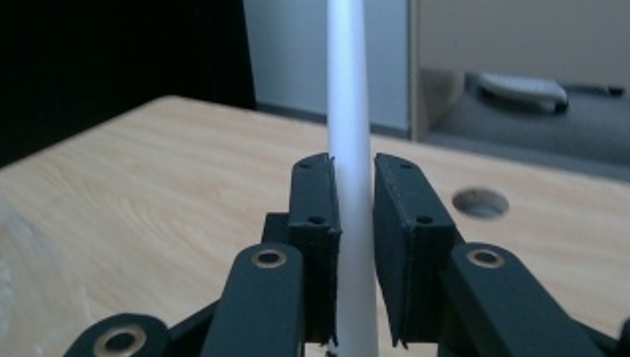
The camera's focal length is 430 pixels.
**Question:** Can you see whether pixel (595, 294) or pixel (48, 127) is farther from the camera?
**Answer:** pixel (48, 127)

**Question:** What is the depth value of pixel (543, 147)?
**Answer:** 1.55 metres

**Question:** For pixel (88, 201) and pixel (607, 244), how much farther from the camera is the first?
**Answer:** 0.14 metres

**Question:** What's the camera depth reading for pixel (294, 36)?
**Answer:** 1.81 metres

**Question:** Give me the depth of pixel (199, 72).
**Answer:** 1.78 metres

